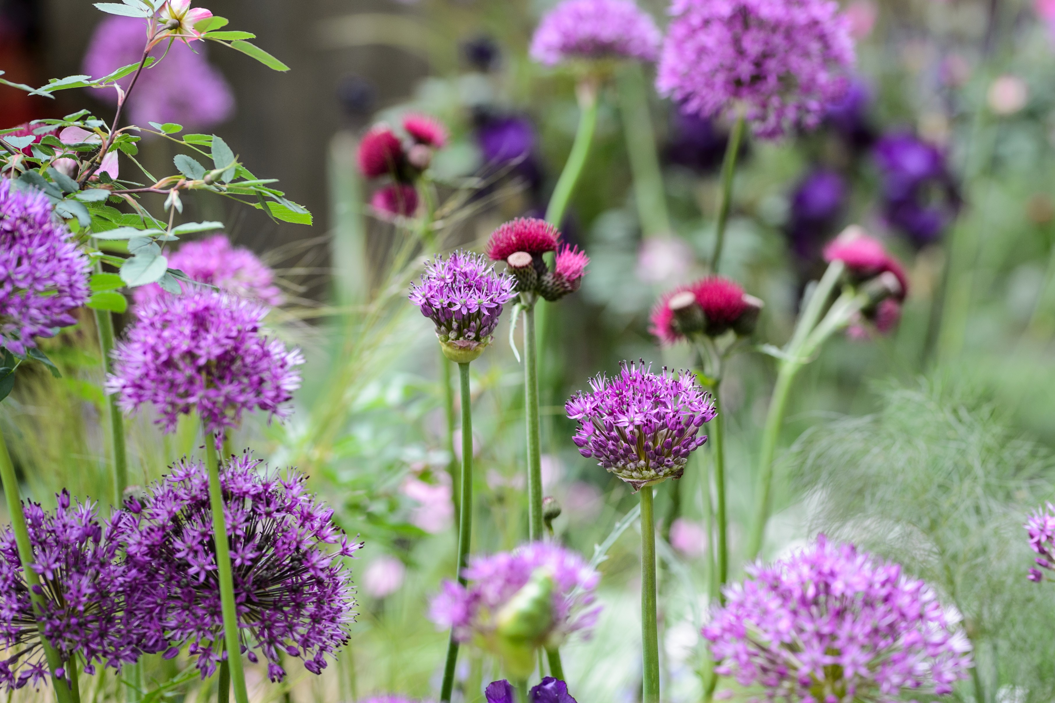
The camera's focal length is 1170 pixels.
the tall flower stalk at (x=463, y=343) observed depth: 496mm
